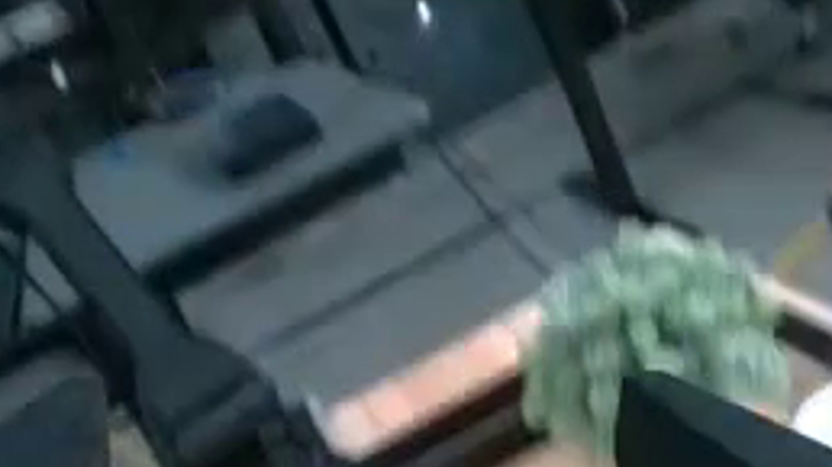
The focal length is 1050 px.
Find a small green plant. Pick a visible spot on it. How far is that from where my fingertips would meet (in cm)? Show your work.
Where the fingertips would meet: at (380, 413), depth: about 10.9 cm
Small green plant: at (656, 310), depth: about 58.4 cm
Forward = object depth - fingertip depth = 58.4 - 10.9 = 47.5 cm
Right of the fingertips: about 20.0 cm
Down from the fingertips: about 2.4 cm
Straight-line distance = sqrt(forward^2 + right^2 + down^2) = sqrt(47.5^2 + 20.0^2 + 2.4^2) = 51.6 cm
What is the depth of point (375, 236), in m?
3.521
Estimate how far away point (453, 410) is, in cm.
78.4
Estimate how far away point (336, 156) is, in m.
1.073
